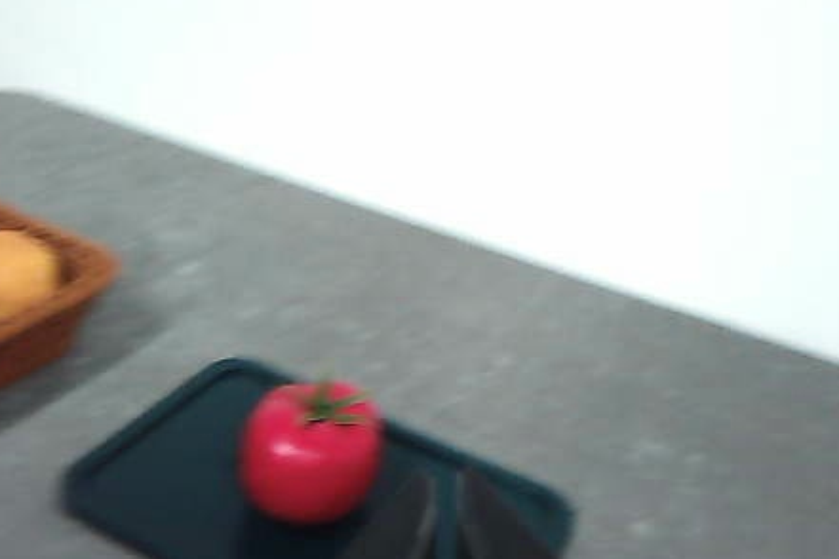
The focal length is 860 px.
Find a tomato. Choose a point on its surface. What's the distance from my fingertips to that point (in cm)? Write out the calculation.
Where the fingertips would meet: pixel (448, 499), depth ≈ 12.3 cm
Tomato: pixel (314, 434), depth ≈ 45.2 cm
Ahead = object depth - fingertip depth = 45.2 - 12.3 = 32.9 cm
Right of the fingertips ≈ -6.8 cm
Down from the fingertips ≈ 4.5 cm
Distance = √(ahead² + right² + down²) = √(32.9² + (-6.8)² + 4.5²) = 33.9 cm
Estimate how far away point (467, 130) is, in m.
0.755
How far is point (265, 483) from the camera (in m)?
0.452
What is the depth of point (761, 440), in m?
0.600
